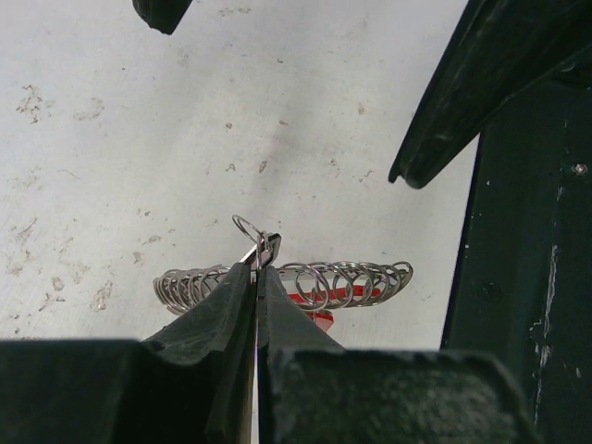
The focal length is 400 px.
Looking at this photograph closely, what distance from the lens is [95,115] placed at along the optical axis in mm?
308

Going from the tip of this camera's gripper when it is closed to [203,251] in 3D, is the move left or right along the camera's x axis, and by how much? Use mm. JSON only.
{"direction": "left", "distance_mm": 50}

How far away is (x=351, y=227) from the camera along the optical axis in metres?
0.297

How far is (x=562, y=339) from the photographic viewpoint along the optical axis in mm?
282

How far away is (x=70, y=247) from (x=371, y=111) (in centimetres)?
25.3

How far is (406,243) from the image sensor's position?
0.974ft

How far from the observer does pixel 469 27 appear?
0.071 m

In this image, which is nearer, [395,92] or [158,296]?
[158,296]

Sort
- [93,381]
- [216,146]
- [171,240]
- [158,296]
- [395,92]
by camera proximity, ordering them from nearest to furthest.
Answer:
[93,381], [158,296], [171,240], [216,146], [395,92]

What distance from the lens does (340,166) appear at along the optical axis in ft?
1.028

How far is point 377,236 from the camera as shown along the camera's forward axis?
29.6cm

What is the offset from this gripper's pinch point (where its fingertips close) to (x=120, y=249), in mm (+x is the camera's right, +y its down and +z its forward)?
(-108, 0, 125)

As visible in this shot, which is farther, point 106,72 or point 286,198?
point 106,72

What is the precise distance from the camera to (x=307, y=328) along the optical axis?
0.085 metres

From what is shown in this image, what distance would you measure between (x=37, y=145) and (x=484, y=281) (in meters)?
0.348

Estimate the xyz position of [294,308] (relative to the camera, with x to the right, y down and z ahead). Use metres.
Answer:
(0.000, 0.021, 0.098)

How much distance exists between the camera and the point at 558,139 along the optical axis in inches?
13.39

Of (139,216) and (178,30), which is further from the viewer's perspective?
(178,30)

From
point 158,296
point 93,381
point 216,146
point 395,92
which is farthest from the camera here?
point 395,92

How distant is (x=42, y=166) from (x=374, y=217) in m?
0.252

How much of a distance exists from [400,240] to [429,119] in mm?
224

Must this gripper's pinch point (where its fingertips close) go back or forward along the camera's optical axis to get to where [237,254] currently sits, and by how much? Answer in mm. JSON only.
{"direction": "forward", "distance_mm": 132}

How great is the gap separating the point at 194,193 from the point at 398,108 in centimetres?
18.1

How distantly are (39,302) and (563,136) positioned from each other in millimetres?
420

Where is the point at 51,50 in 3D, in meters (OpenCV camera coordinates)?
(-0.208, -0.146, 0.326)

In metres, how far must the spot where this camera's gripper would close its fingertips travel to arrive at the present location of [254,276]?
0.002

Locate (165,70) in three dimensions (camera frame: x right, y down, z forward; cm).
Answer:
(-11.0, -12.7, 32.9)
